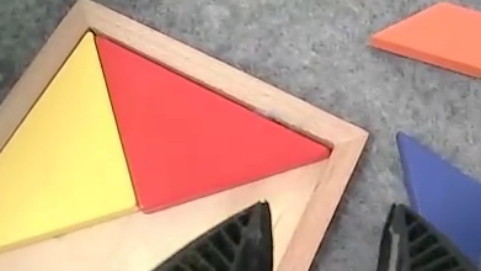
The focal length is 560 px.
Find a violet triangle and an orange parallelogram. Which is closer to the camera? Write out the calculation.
Violet triangle: at (450, 198), depth ≈ 20.2 cm
Orange parallelogram: at (460, 37), depth ≈ 22.8 cm
Compare the depths: 20.2 < 22.8
Answer: violet triangle
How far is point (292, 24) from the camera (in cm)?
23.0
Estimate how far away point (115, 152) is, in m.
0.197
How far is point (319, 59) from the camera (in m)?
0.226
